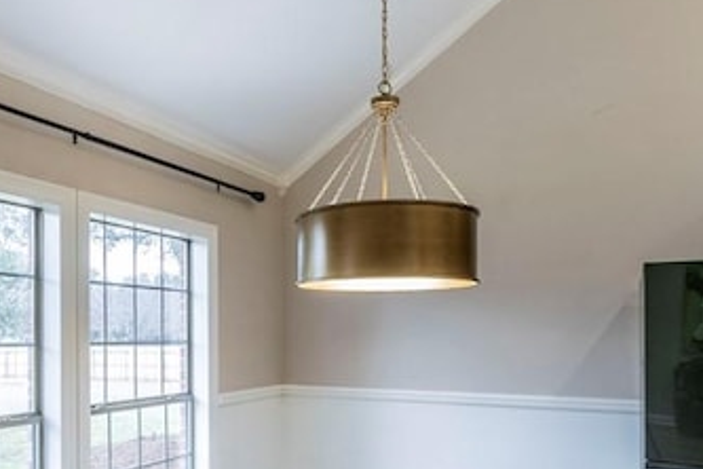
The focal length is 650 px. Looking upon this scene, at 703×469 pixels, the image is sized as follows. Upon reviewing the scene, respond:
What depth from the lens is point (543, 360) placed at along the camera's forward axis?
421 centimetres

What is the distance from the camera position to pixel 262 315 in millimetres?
4671

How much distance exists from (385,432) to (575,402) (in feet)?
4.03

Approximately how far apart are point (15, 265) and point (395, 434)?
2.79 m

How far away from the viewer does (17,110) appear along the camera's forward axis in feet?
9.08

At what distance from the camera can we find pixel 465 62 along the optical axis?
4.56m

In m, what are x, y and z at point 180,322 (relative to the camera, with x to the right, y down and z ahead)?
(-1.09, 0.56, 3.98)

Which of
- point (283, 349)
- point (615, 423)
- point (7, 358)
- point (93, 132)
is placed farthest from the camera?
point (283, 349)

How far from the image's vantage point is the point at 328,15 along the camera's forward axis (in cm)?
380

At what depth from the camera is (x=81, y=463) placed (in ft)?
9.52

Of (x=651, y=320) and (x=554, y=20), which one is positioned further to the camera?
(x=554, y=20)

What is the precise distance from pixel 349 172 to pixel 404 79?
0.71 metres

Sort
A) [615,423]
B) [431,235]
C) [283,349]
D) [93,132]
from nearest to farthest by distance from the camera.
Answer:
[431,235] → [93,132] → [615,423] → [283,349]

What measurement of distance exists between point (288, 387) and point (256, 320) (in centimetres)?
63

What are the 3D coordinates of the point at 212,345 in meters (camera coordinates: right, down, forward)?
(-0.90, 0.71, 4.03)

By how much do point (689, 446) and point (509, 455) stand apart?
1.24m

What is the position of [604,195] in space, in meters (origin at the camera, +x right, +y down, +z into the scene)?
(1.47, -0.20, 4.21)

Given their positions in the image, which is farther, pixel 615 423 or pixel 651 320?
pixel 615 423

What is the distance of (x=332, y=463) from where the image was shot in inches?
182

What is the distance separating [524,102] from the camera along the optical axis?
4.42 m

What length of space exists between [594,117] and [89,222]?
3017 mm

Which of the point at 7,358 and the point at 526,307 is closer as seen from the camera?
the point at 7,358

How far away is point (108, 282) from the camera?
11.1 feet
